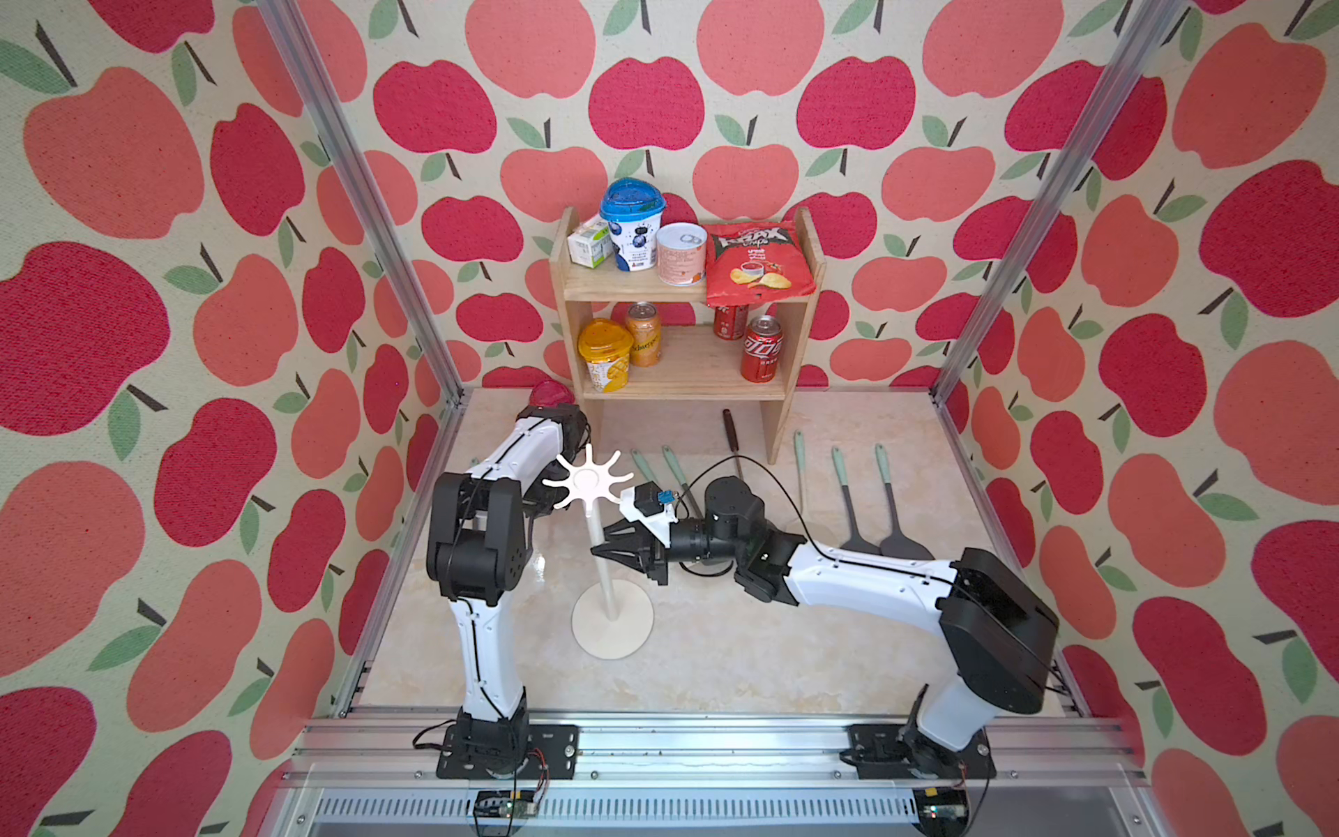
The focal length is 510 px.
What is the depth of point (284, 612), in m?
0.727
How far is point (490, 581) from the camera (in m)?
0.556
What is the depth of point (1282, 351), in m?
0.565
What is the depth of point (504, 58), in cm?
76.9
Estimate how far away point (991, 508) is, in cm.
108.3
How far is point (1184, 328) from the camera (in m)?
0.676
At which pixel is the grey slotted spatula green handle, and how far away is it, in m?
(898, 545), 0.968 m
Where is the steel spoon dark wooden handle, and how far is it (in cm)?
(728, 418), 116.7 cm
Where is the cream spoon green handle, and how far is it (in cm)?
(799, 448), 111.3 cm
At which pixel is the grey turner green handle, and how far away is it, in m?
(856, 543), 0.972 m
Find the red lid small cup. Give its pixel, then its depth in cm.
(546, 394), 108.8 cm
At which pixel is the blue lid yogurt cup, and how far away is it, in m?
(633, 208), 0.750 m
